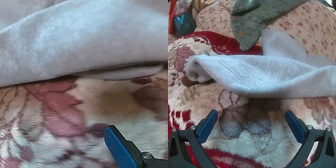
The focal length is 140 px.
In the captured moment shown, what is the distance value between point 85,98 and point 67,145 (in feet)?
0.195

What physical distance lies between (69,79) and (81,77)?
18 mm

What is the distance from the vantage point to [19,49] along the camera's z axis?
139mm

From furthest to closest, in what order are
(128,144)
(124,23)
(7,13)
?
(7,13), (124,23), (128,144)

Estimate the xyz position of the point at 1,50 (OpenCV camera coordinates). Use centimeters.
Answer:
(-9.7, -4.2, 13.9)

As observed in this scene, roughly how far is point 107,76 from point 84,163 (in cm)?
11.0

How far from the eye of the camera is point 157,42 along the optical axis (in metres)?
0.118

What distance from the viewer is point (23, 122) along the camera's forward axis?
14.3cm

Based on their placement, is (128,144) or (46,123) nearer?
(128,144)

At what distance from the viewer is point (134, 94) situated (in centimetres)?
16.1

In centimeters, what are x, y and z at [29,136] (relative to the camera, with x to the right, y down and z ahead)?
(-5.7, 5.8, 13.2)

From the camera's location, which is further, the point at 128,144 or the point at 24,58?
the point at 24,58

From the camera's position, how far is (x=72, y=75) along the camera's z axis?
0.627ft

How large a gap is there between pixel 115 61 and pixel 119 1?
0.065m

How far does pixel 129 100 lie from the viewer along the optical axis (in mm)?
157

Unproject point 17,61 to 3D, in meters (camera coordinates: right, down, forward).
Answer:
(-0.075, -0.027, 0.141)

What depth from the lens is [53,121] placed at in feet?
0.473

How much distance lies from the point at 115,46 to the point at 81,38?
34 millimetres

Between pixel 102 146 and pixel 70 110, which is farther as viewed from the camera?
pixel 70 110

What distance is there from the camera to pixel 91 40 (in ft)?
0.412

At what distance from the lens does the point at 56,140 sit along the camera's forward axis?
13.0cm

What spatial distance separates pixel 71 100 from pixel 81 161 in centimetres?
7.2

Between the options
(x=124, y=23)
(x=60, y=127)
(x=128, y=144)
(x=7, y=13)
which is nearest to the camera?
(x=128, y=144)
